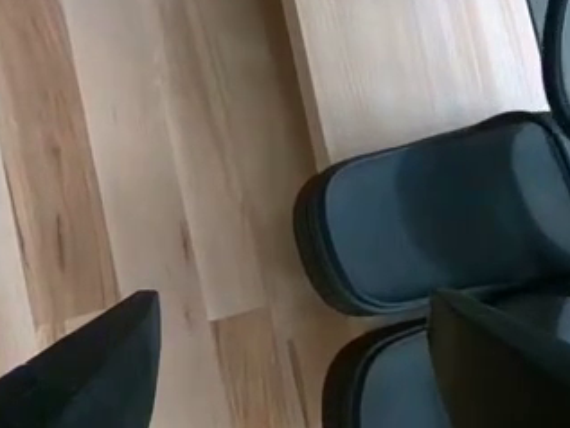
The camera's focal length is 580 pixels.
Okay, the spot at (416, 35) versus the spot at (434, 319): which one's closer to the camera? The spot at (434, 319).
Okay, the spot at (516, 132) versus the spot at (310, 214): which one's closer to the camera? The spot at (310, 214).
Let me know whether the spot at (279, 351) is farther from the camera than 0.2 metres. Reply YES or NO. YES.
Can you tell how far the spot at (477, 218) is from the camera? Approximately 0.316 metres.
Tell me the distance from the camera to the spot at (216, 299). Approximately 0.318 metres.
